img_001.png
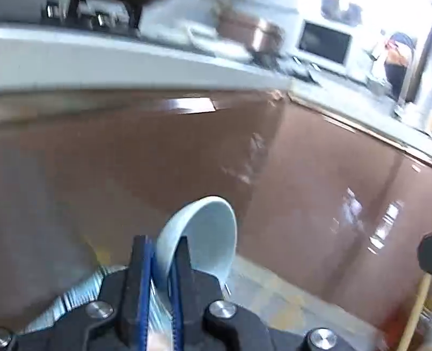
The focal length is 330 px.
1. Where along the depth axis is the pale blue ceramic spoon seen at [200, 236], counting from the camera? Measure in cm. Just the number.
13.5
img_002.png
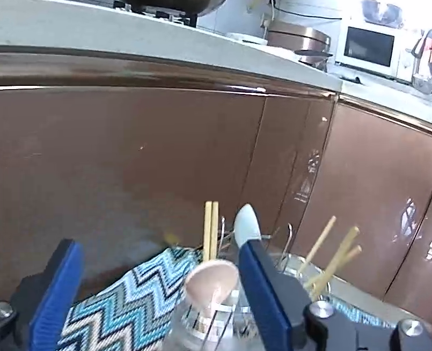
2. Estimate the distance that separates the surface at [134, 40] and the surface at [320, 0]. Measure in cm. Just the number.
157.7
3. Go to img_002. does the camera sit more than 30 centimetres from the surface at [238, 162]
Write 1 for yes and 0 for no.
1
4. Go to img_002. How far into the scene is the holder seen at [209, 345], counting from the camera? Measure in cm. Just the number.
26.5
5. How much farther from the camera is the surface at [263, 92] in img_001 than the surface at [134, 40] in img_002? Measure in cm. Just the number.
49.7
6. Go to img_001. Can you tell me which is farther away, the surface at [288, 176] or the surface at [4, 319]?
surface at [288, 176]
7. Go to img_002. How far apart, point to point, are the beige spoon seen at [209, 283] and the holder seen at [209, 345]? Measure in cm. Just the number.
5.8
